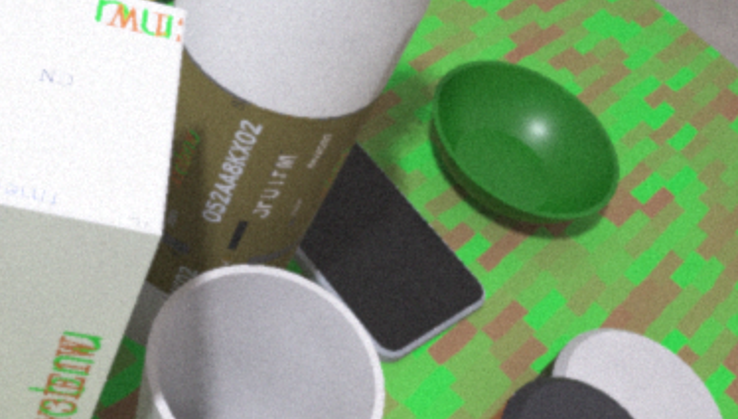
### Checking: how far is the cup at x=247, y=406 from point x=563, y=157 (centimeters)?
25.4

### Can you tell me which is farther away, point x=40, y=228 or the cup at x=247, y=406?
cup at x=247, y=406

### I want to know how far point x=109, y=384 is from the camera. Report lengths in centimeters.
42.9

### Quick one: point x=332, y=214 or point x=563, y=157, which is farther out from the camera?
point x=563, y=157

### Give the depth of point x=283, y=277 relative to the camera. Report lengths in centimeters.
37.7

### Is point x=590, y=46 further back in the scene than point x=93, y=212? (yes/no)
Yes

